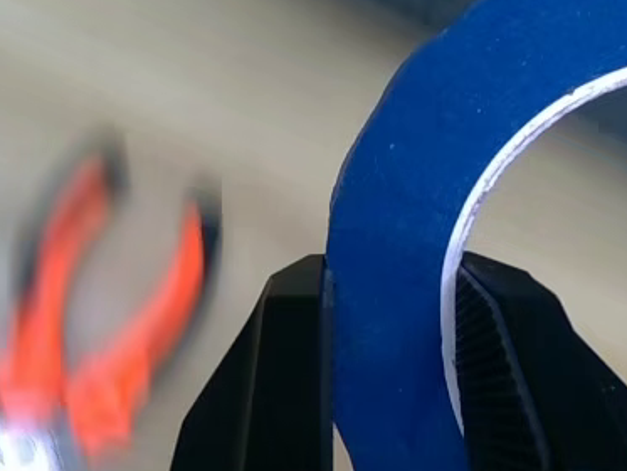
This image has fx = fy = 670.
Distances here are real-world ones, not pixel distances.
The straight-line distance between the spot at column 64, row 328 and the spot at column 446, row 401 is 6.0 inches.
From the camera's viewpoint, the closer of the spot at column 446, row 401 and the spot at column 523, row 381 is the spot at column 523, row 381.
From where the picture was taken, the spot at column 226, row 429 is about 2.7 inches away.
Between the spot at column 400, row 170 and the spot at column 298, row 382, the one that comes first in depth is the spot at column 298, row 382.
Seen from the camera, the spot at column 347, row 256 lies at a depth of 3.8 inches.
